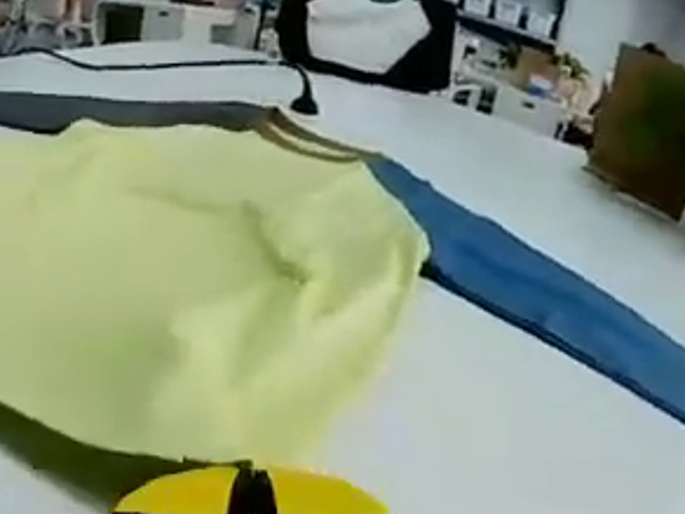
1. Estimate how far from the lens the point at [648, 181] is.
754mm or so.
2. Give me the direct distance from the point at [127, 85] to the point at [411, 212].
About 437mm.
3. Range to the point at [317, 296]?
The point at [317, 296] sits about 238mm away.
4. what is distance between the point at [261, 19] and the point at [648, 181]
Around 3691mm.
5. Tell me the distance from the camera to the point at [411, 212].
About 385mm.
6. Which sits in front relative to the camera, the point at [594, 221] or the point at [360, 477]?
The point at [360, 477], it seems.
